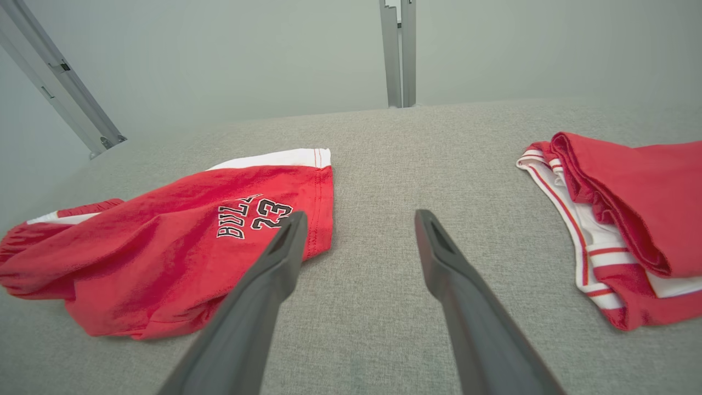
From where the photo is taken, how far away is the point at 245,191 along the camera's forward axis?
0.270m

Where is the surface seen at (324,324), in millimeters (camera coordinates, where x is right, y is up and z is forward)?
(-19, -93, 197)

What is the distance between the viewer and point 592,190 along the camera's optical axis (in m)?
0.213

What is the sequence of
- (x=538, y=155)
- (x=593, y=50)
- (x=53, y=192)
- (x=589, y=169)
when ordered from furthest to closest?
1. (x=593, y=50)
2. (x=53, y=192)
3. (x=538, y=155)
4. (x=589, y=169)

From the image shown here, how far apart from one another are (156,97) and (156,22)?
237 millimetres

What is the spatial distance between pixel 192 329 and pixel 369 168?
0.735 ft

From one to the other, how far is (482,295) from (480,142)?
29.1 centimetres

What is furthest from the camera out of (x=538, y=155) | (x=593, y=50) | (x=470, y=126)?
(x=593, y=50)

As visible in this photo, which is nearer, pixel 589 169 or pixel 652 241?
pixel 652 241

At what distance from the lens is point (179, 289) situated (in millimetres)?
211

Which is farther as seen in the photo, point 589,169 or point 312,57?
point 312,57

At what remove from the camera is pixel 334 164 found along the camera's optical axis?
0.329 metres

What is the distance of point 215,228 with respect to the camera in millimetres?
231

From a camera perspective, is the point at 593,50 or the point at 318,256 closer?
the point at 318,256

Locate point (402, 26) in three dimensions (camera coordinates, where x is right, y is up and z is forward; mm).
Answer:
(121, 390, 615)

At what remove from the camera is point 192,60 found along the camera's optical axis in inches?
29.16

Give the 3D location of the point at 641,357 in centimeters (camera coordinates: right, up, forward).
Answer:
(17.5, -9.7, 15.1)

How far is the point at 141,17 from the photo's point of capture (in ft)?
2.230

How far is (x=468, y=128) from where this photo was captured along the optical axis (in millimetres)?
351

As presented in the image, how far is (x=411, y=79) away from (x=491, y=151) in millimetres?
460

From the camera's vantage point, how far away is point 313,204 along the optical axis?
0.849 feet

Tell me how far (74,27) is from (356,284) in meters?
1.083

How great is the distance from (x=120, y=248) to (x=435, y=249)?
0.253m
